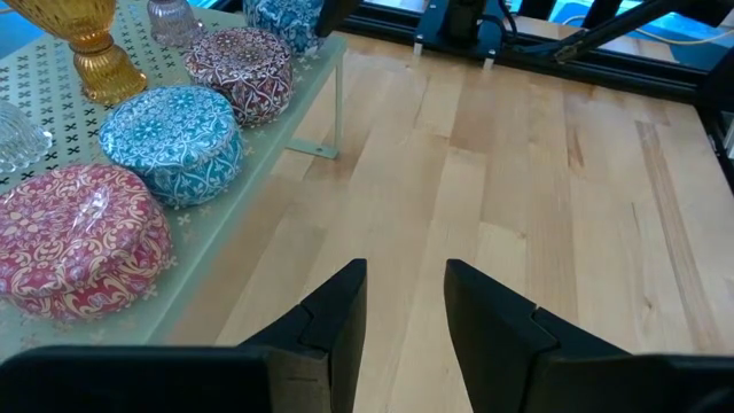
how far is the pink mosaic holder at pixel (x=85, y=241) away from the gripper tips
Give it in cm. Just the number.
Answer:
12.2
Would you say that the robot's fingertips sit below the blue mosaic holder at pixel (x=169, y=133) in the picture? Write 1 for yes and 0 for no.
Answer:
1
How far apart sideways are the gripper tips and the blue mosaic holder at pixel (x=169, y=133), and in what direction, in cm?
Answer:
10.7 to the left
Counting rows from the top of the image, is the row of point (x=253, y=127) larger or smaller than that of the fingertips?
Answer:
smaller
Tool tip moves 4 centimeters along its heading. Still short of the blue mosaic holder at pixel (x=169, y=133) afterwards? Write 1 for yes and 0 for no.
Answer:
1
